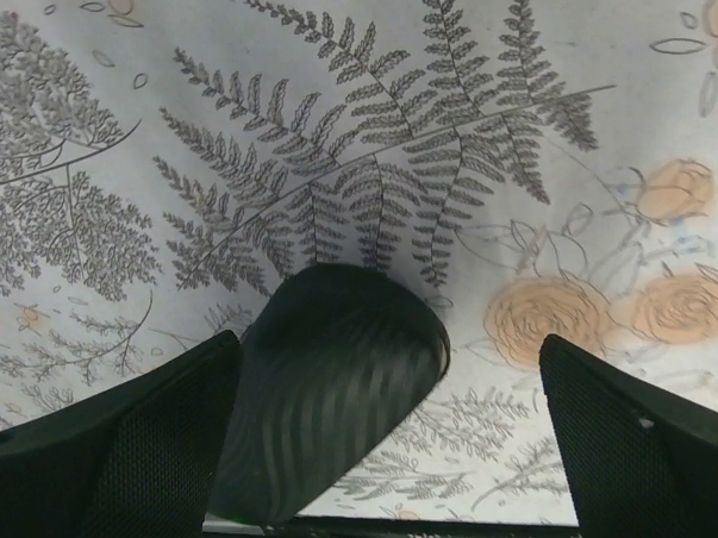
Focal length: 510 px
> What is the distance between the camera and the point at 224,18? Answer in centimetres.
14.2
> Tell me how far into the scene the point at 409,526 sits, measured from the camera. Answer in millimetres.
253
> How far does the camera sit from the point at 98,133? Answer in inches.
6.9
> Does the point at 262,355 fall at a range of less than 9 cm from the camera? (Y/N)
N
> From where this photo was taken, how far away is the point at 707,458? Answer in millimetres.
66
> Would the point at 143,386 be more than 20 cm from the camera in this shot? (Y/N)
N
